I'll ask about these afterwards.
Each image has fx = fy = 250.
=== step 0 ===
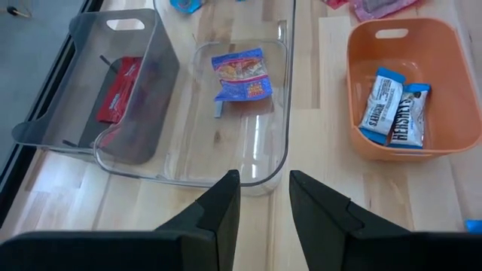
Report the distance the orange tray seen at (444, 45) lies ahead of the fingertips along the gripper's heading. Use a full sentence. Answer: The approach-axis offset between the TCP and the orange tray seen at (444, 45) is 17.9 centimeters.
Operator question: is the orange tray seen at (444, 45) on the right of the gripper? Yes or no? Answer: yes
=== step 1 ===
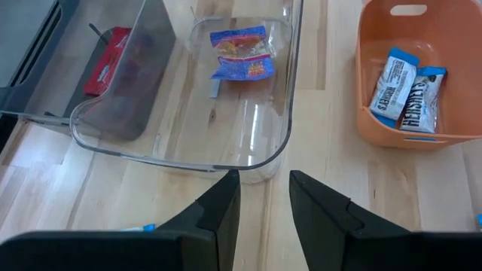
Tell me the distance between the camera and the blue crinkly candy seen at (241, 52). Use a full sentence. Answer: The depth of the blue crinkly candy seen at (241, 52) is 30.7 centimeters.
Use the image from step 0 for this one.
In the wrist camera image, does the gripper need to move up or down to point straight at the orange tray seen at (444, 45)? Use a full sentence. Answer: Seen from the hand camera, aiming at the orange tray seen at (444, 45) calls for a shift up.
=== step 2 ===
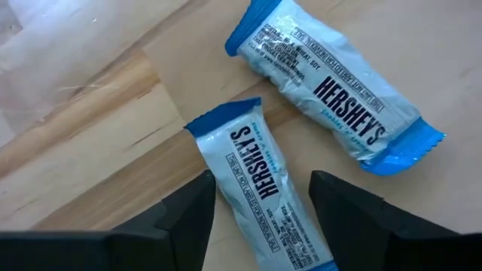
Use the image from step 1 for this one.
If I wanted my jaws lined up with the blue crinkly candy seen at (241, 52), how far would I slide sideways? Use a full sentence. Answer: Laterally, the blue crinkly candy seen at (241, 52) lies away from the gripper tips by 1.3 centimeters left.
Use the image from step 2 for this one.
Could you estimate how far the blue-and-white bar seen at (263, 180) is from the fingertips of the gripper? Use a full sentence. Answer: The distance from the fingertips to the blue-and-white bar seen at (263, 180) is 1.4 centimeters.
